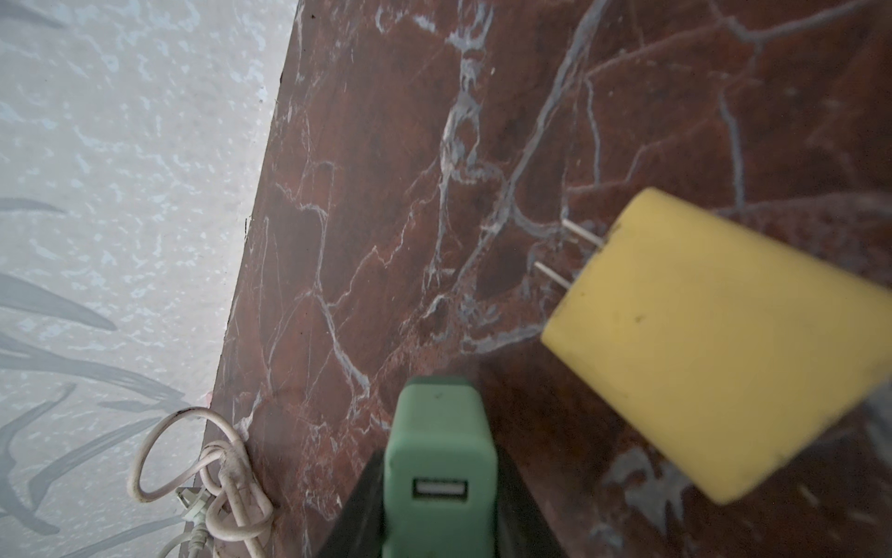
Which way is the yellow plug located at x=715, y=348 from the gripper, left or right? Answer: right
